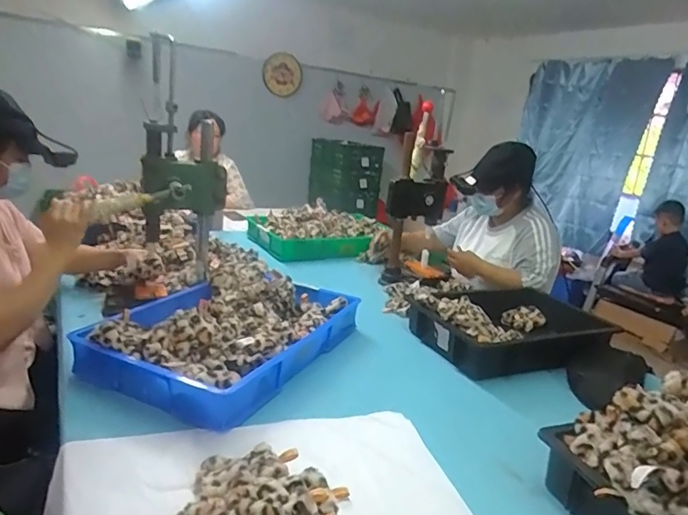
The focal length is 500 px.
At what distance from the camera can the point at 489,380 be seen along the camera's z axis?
106.6 centimetres

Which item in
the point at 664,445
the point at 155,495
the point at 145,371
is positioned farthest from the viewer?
the point at 145,371

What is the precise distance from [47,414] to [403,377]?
2.648 ft

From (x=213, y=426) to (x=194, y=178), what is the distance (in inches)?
24.56

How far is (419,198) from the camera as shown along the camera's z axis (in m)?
1.609

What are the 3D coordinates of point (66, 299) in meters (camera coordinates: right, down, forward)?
(-0.721, 0.110, 1.292)

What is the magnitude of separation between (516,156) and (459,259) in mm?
408

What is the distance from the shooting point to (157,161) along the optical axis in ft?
3.925

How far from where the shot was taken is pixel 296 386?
0.967m

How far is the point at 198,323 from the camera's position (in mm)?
996

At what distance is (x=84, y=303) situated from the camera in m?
1.268

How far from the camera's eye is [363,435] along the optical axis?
2.734 feet

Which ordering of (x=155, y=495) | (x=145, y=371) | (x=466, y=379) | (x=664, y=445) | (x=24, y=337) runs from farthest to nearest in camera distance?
1. (x=24, y=337)
2. (x=466, y=379)
3. (x=145, y=371)
4. (x=155, y=495)
5. (x=664, y=445)

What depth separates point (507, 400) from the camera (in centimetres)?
100.5

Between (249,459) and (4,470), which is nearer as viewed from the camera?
(249,459)

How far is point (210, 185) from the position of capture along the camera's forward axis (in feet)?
4.059

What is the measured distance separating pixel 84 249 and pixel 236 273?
43.3 cm

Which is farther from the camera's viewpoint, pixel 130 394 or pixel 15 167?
pixel 15 167

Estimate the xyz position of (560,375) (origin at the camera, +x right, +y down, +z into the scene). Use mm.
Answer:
(499, 271, 1135)

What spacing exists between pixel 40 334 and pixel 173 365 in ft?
2.541

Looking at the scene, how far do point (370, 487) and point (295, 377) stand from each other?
0.314 metres

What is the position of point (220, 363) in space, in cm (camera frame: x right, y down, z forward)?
(-22.4, 19.2, 89.7)
